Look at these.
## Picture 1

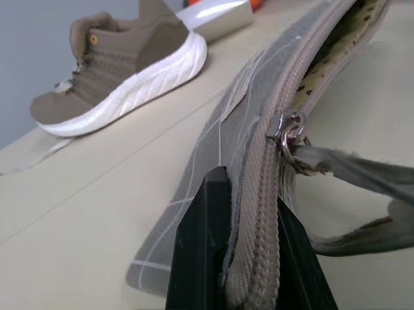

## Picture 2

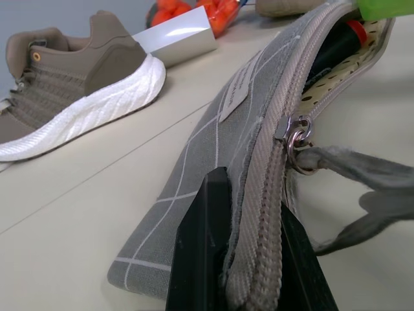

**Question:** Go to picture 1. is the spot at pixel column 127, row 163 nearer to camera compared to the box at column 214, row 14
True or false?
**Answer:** True

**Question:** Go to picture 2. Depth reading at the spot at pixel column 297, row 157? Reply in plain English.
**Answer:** Maybe 7.5 cm.

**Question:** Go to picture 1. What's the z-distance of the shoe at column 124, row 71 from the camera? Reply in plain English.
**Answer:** It's roughly 31.4 cm from the lens.

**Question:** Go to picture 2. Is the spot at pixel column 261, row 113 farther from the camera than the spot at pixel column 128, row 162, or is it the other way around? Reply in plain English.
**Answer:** The spot at pixel column 128, row 162 is deeper.

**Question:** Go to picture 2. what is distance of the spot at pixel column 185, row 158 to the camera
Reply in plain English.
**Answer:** Depth: 14.8 cm.

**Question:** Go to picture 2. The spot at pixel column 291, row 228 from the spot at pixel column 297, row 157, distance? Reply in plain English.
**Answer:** I get 2.2 cm.

